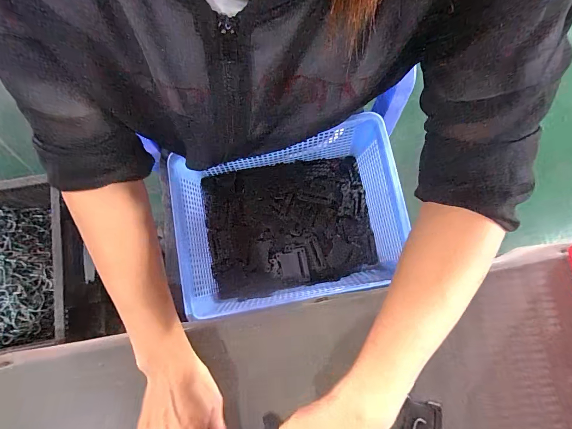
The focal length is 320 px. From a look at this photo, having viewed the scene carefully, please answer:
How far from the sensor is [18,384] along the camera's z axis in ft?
1.687

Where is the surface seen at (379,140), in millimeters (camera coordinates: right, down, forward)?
(131, -103, 452)

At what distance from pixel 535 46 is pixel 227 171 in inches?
15.83

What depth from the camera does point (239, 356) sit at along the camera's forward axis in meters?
0.365

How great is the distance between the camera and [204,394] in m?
0.325

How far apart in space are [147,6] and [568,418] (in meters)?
0.540

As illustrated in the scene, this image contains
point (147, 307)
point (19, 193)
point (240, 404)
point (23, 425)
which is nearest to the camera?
point (147, 307)

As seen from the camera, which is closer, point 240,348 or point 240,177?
point 240,348

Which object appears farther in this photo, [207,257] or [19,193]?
[19,193]

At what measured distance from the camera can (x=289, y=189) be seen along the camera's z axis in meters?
0.507

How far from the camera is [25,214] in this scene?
541 millimetres

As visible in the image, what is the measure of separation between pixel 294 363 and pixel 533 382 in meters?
0.262

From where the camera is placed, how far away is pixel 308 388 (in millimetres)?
358

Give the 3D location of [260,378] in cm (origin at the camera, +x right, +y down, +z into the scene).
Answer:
(-2.8, 18.2, 36.0)

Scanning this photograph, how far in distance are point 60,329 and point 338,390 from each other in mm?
390

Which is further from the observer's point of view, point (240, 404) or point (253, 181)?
point (253, 181)

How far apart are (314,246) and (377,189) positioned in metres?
0.127

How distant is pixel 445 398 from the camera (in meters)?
0.353

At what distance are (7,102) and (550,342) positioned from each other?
167.7 centimetres

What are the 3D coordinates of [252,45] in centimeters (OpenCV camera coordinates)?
(-2.3, -11.9, 22.8)

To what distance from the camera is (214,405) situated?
1.083 feet

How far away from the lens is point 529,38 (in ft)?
0.634

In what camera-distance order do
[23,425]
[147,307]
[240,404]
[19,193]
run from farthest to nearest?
[19,193]
[23,425]
[240,404]
[147,307]
